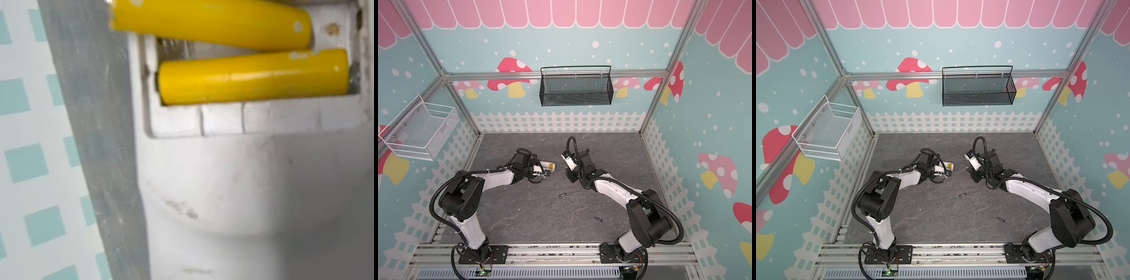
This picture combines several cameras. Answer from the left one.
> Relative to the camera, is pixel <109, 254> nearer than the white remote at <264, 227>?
No.
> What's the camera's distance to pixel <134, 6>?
Pixel <134, 6> sits about 7.6 cm away.
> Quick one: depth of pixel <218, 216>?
Roughly 7.9 cm.
